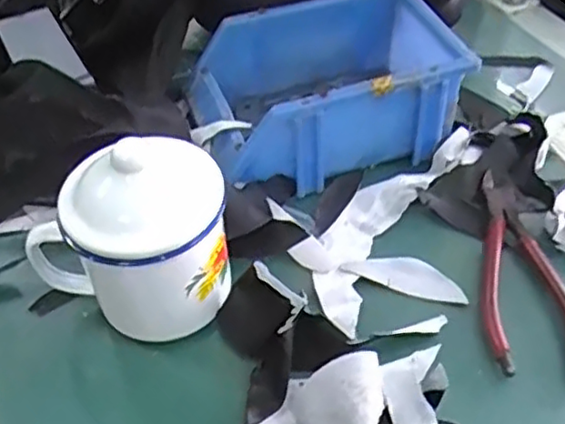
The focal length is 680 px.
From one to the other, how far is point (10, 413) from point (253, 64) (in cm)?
29.5

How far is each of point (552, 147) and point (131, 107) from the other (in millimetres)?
300

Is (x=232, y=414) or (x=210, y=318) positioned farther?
(x=210, y=318)

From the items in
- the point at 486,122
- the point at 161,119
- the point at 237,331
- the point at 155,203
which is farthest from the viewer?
the point at 486,122

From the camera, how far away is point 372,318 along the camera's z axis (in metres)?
0.391

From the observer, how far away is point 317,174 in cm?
46.6

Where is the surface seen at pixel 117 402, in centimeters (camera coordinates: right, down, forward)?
(-9.0, 10.4, 36.8)

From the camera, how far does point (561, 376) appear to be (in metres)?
0.365

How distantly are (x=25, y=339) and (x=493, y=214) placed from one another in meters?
0.299

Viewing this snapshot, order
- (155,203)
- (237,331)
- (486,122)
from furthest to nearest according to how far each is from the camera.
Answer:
(486,122) → (237,331) → (155,203)

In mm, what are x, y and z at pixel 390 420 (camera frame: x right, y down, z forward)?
(54, 105, 338)

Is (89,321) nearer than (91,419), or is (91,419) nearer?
(91,419)

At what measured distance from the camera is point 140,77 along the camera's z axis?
0.494 meters

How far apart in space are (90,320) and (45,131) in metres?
0.139

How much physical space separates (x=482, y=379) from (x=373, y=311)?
0.071 meters

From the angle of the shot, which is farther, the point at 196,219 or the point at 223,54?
the point at 223,54

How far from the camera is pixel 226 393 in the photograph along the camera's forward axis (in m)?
0.368

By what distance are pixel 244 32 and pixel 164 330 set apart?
0.768ft

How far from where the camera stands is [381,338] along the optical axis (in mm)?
378

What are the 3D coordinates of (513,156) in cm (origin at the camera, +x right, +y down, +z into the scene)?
(16.1, -3.8, 47.6)

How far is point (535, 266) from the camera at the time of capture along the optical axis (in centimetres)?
41.4

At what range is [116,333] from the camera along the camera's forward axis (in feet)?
1.320

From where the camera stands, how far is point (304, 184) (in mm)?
468
